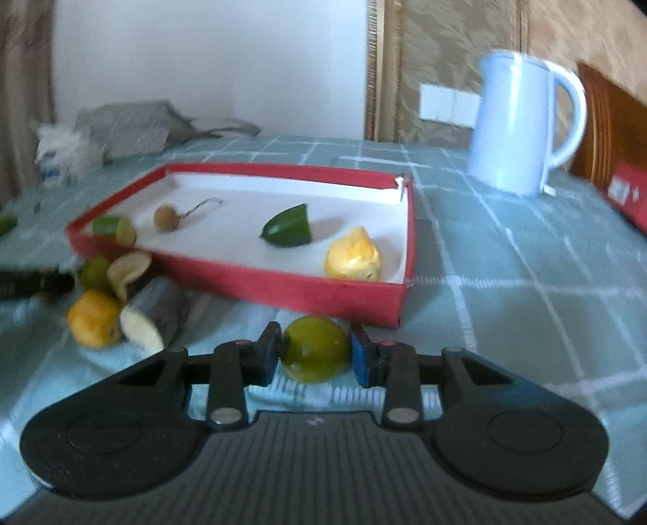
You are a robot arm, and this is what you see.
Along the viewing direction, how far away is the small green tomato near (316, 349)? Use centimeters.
Roughly 12.1 centimeters

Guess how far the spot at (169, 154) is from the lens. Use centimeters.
Roughly 55.3 centimeters

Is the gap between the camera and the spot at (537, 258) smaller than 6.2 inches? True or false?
False

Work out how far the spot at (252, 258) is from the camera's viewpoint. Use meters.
Roughly 0.242 meters

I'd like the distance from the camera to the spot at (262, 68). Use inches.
Roughly 28.0 inches

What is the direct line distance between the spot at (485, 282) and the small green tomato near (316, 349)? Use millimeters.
Roughly 171 millimeters

